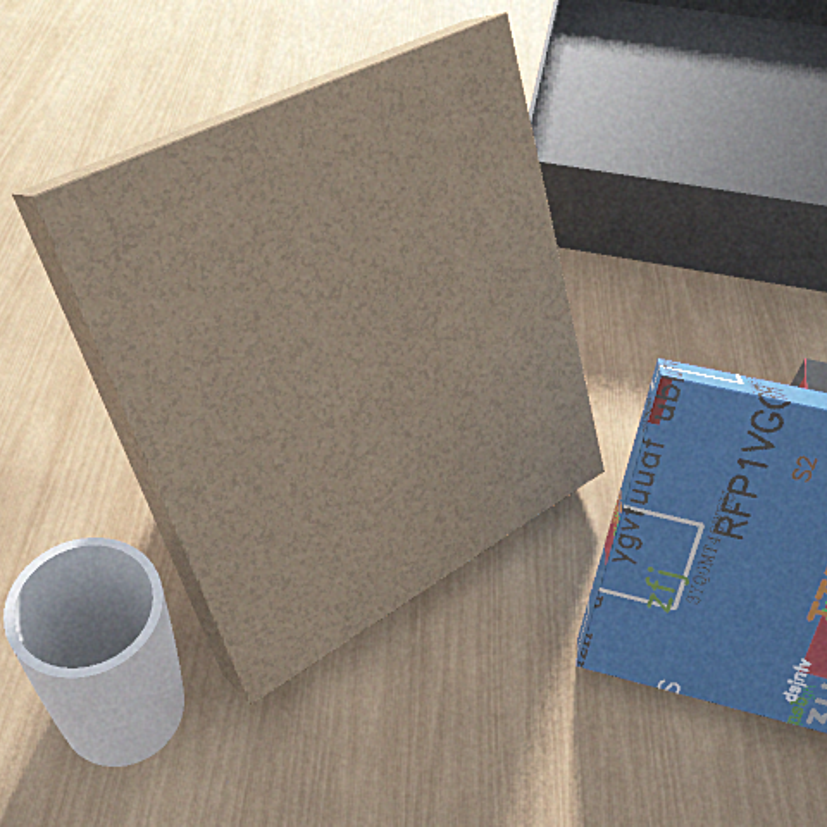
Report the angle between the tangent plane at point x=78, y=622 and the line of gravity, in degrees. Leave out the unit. 1
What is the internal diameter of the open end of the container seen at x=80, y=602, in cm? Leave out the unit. 4.0
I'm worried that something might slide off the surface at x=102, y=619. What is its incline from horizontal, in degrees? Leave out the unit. 89
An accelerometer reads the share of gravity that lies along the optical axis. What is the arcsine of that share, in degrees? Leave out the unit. 50
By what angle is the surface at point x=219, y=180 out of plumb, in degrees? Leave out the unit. 31
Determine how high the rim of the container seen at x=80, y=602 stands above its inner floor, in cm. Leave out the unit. 6.9
